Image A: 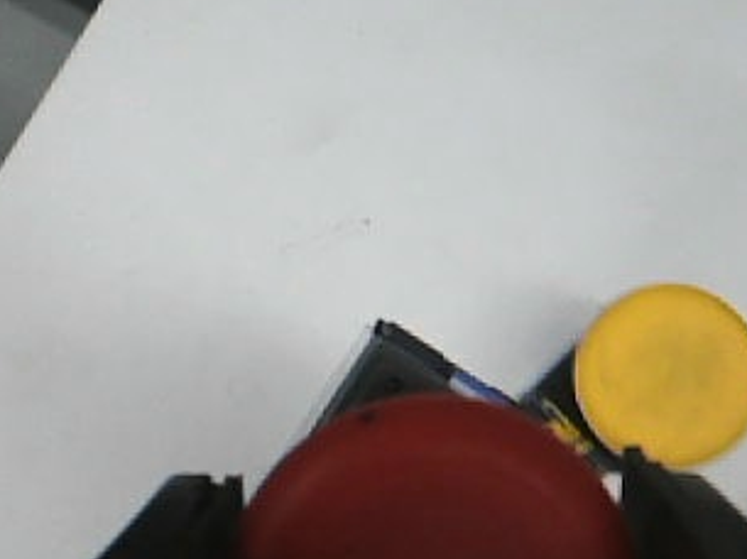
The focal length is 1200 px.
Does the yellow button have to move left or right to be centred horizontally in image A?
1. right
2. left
2
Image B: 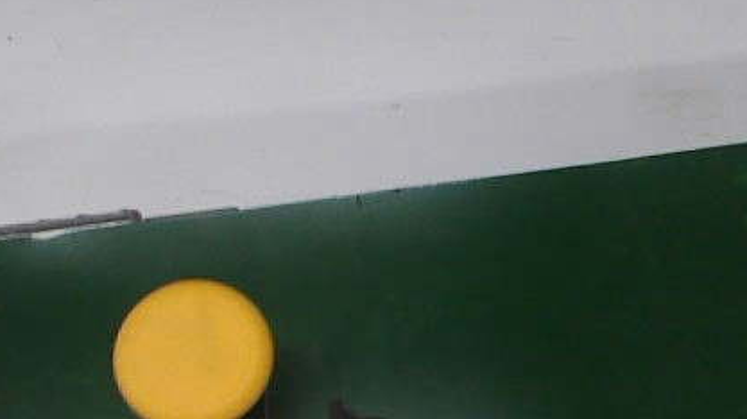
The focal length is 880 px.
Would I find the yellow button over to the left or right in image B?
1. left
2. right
1
